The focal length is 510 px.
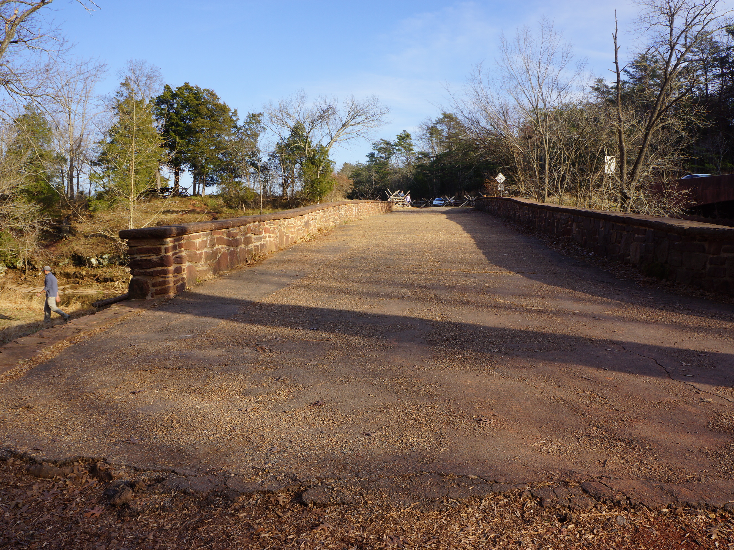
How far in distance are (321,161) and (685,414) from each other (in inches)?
1285

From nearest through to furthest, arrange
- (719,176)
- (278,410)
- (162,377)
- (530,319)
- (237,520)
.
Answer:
(237,520)
(278,410)
(162,377)
(530,319)
(719,176)

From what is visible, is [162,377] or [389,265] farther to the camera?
[389,265]

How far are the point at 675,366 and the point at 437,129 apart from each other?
69473mm

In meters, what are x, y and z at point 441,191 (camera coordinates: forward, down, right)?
(62.70, -10.28, 9.17)

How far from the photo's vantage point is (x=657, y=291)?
21.2 feet

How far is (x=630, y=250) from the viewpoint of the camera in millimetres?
7846

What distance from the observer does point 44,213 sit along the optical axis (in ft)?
94.2

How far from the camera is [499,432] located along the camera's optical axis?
2.78 meters

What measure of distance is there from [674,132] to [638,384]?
998 inches

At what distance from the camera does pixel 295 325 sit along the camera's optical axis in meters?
5.21

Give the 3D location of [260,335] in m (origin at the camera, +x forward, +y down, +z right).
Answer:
(4.90, 0.58, -1.03)

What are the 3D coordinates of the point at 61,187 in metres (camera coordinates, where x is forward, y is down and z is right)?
(30.70, -5.25, -18.34)

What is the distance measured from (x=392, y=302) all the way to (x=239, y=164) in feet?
136

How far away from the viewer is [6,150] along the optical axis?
22.0 meters

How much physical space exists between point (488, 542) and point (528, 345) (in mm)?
2648

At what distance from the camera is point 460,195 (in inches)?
2200

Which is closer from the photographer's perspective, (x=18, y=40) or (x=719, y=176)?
(x=18, y=40)

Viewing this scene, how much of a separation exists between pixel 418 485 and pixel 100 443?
5.60 feet

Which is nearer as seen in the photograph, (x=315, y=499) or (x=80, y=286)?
(x=315, y=499)

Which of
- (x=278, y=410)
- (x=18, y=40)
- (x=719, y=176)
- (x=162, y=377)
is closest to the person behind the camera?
(x=278, y=410)

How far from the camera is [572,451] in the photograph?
257 centimetres

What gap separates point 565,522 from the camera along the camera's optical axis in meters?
2.05
